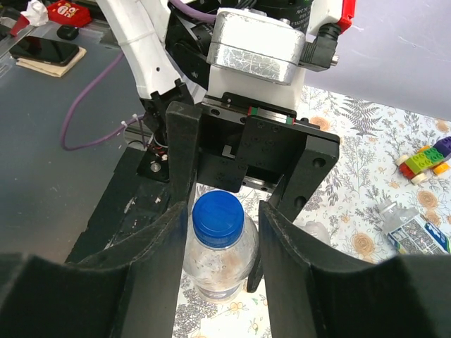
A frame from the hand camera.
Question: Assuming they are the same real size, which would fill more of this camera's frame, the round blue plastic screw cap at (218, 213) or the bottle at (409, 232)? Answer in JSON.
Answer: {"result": "the round blue plastic screw cap"}

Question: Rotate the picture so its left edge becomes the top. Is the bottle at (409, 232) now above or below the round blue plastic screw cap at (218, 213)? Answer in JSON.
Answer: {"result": "below"}

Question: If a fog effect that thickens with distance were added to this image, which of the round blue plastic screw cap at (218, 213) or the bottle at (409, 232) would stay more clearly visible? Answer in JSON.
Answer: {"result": "the round blue plastic screw cap"}

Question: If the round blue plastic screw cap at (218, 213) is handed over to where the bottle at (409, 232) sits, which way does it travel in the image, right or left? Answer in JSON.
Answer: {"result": "right"}

